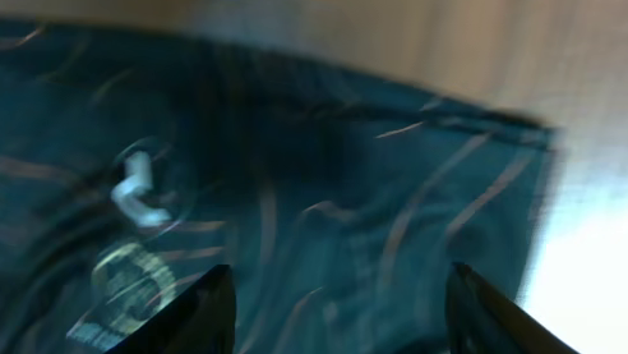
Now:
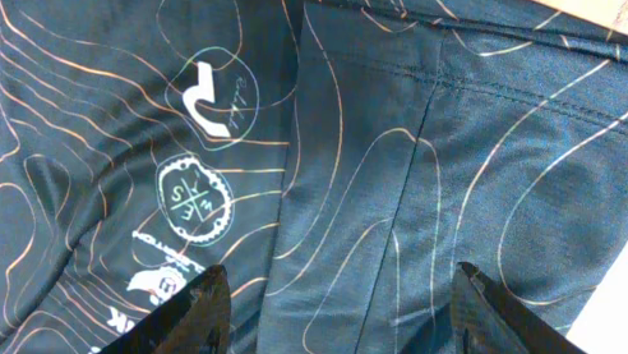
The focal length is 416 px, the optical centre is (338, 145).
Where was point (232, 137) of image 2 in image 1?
[164, 226]
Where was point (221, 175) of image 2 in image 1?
[157, 261]
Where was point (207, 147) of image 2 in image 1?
[139, 238]
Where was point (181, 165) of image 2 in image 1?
[114, 258]
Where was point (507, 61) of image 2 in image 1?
[401, 141]
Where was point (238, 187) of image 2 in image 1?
[176, 271]
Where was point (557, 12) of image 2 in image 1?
[439, 97]
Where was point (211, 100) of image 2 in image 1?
[145, 190]
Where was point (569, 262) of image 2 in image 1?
hidden
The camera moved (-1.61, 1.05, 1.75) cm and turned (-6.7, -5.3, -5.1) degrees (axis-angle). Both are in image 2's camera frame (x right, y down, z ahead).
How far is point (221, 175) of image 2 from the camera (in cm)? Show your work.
In image 1: (157, 261)
Lens distortion: small
With the camera's turn undone = (157, 261) rotated by (6.7, 5.3, 5.1) degrees = (198, 193)
Shift in x = 198 - 221 = -23 px
Pixels from centre = 198 - 338 = -140 px
Depth = (focal length × move right - pixels from centre × move ahead) / shift = (416 × (-1.61) - (-140) × 1.75) / (-23) = (-669.76 - (-245)) / (-23) = -424.76 / (-23) = 18.5 cm
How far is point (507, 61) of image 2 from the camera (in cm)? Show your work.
In image 1: (401, 141)
Lens distortion: small
With the camera's turn undone = (401, 141) rotated by (6.7, 5.3, 5.1) degrees = (444, 99)
Shift in x = 444 - 507 = -63 px
Pixels from centre = 444 - 338 = 106 px
Depth = (focal length × move right - pixels from centre × move ahead) / shift = (416 × (-1.61) - 106 × 1.75) / (-63) = (-669.76 - 185.5) / (-63) = -855.26 / (-63) = 13.6 cm
